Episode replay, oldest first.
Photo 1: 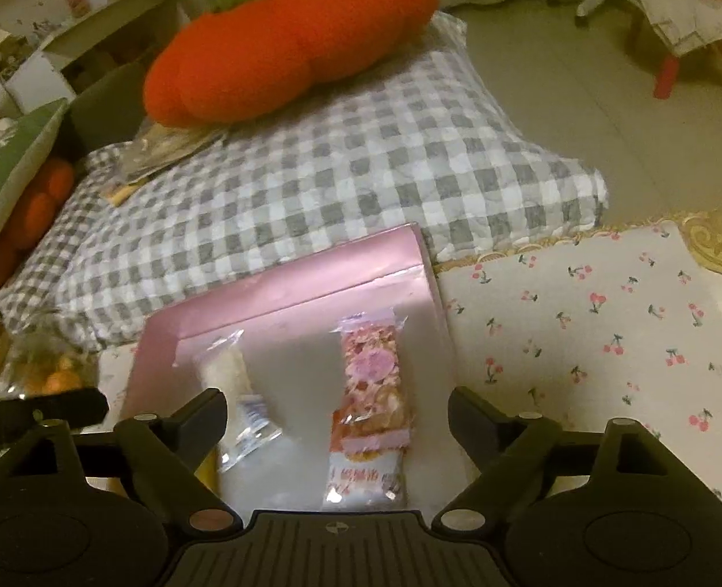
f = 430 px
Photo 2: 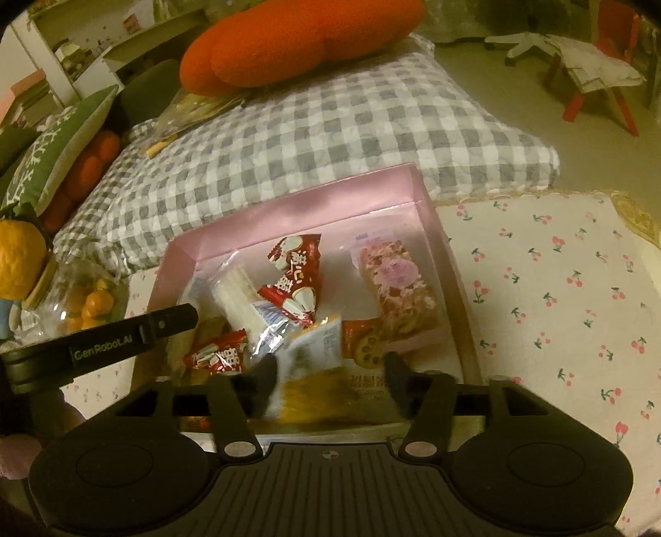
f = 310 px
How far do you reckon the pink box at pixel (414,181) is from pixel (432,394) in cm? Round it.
20cm.
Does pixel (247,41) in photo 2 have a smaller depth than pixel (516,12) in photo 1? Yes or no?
Yes.
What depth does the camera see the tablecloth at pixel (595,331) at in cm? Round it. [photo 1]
25cm.
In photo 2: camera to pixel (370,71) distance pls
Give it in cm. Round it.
31cm.
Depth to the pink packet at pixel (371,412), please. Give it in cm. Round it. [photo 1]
23cm.
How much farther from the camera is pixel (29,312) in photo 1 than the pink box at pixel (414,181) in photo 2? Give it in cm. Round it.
23cm.
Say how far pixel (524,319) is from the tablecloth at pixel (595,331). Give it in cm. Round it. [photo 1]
5cm.
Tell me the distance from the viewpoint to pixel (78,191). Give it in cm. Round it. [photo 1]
65cm.
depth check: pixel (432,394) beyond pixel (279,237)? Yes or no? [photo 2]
No.
